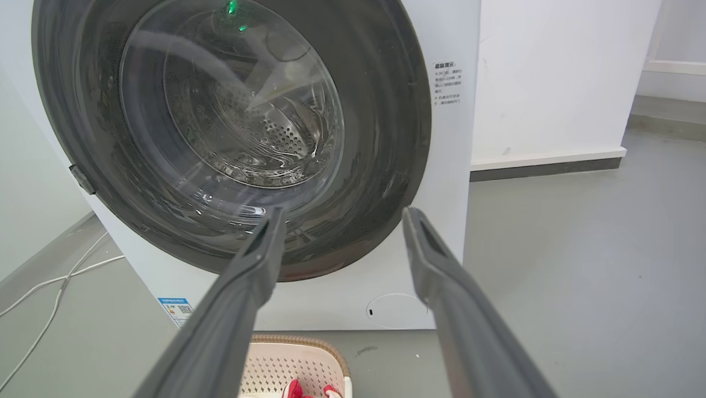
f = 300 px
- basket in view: Yes
